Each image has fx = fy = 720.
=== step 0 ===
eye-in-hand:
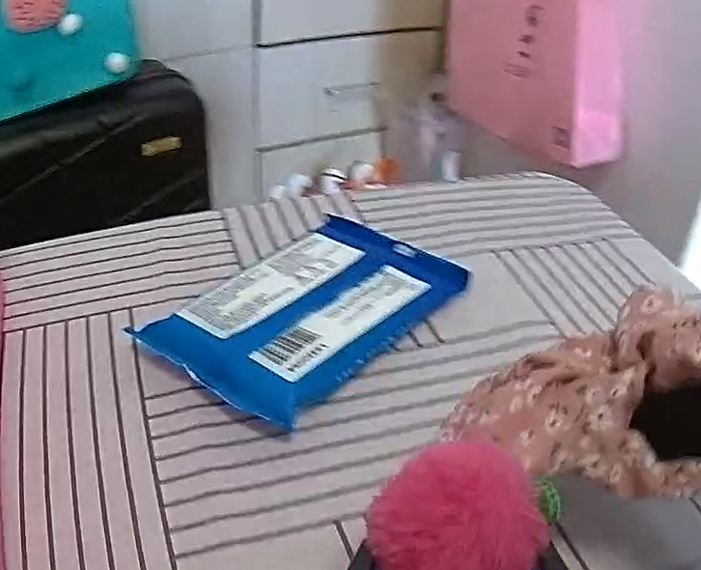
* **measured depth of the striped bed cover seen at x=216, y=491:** 23.8 cm
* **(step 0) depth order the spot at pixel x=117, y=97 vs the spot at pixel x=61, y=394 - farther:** The spot at pixel x=117, y=97
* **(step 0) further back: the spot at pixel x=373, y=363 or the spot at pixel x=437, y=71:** The spot at pixel x=437, y=71
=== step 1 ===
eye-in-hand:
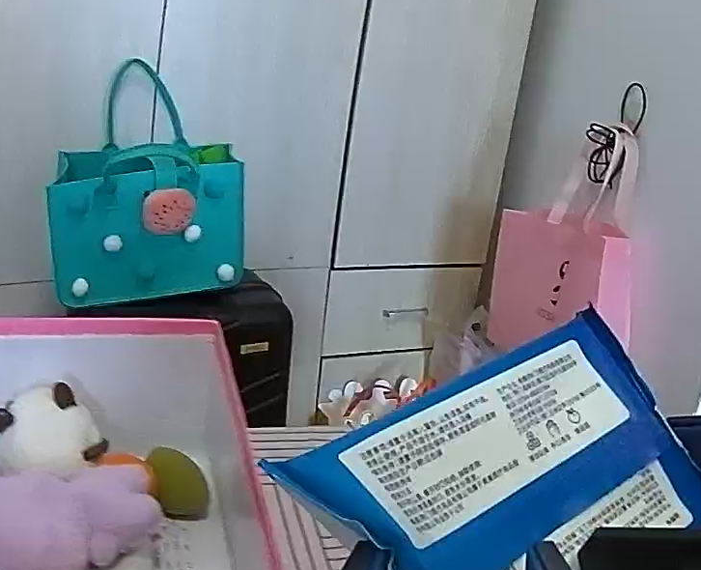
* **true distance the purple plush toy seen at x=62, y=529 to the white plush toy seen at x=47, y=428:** 9.0 cm
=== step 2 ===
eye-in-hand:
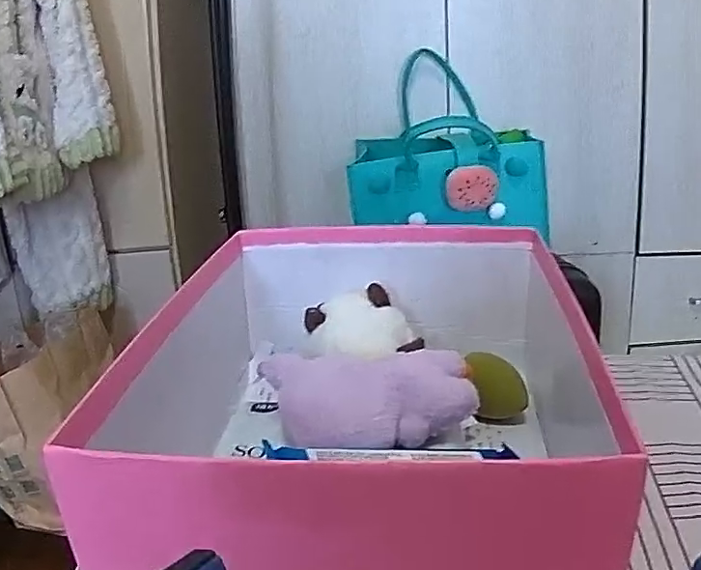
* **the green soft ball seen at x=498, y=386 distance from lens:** 43.1 cm
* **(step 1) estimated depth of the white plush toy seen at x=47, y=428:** 40.8 cm
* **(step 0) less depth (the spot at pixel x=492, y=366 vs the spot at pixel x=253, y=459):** The spot at pixel x=253, y=459
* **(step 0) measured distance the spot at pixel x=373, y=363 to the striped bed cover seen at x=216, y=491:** 8.8 cm
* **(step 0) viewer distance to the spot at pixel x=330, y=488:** 24.1 cm
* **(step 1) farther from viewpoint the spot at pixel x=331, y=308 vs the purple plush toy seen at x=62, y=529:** The spot at pixel x=331, y=308
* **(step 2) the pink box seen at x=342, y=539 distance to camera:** 22.1 cm
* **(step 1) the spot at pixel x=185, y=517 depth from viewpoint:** 44.1 cm
